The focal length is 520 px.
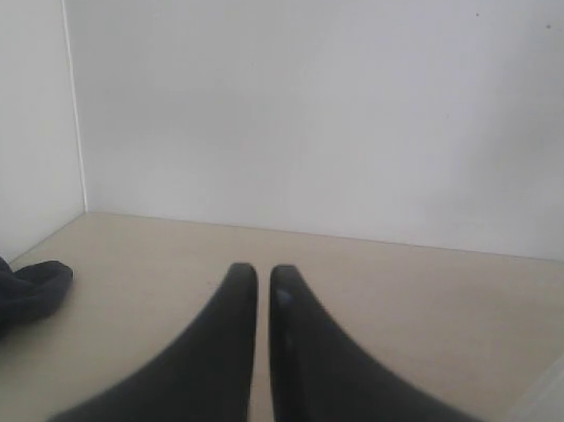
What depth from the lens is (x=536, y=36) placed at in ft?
1.884

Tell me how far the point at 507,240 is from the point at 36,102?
24.87 inches

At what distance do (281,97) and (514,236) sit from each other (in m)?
0.347

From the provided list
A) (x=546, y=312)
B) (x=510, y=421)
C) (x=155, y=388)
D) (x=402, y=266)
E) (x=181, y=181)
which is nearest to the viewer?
(x=155, y=388)

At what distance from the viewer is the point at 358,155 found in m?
0.676

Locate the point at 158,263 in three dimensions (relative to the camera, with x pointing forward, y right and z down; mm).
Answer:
(655, -154, 65)

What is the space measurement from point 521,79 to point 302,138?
26.6cm

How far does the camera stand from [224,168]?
2.387 feet

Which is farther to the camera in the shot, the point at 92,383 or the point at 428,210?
the point at 428,210

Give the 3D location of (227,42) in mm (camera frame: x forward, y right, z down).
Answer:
(647, -69, -213)

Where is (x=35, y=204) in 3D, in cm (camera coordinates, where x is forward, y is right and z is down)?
(69.4, -33.0, -0.9)

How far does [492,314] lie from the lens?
0.558 m

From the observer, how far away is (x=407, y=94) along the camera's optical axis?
0.629m

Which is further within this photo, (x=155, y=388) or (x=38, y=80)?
(x=38, y=80)

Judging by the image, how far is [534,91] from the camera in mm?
601

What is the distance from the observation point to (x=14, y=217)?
657mm

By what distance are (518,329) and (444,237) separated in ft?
0.608

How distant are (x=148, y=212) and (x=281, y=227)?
0.209m

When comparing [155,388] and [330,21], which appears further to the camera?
[330,21]

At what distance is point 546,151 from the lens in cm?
62.8

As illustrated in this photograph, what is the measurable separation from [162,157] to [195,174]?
0.055 m

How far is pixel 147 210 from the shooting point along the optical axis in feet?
2.591

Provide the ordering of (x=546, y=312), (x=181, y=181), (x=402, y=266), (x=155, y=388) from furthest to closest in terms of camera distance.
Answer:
1. (x=181, y=181)
2. (x=402, y=266)
3. (x=546, y=312)
4. (x=155, y=388)
